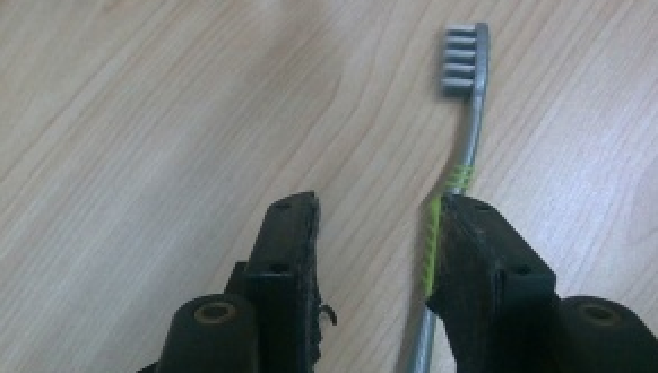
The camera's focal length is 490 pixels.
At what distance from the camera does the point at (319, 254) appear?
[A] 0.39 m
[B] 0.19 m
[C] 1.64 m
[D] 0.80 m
B
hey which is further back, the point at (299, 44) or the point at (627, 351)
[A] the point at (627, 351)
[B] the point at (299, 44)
B
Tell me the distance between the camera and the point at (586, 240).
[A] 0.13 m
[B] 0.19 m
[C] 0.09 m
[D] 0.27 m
B
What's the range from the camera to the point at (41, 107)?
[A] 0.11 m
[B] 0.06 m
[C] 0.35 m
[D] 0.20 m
D
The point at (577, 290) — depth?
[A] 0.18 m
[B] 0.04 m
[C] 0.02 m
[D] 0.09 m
A
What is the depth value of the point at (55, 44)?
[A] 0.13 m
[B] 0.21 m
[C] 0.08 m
B
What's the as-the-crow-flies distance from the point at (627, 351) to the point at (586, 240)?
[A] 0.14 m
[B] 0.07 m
A
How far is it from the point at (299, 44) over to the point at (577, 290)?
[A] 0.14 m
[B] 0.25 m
A
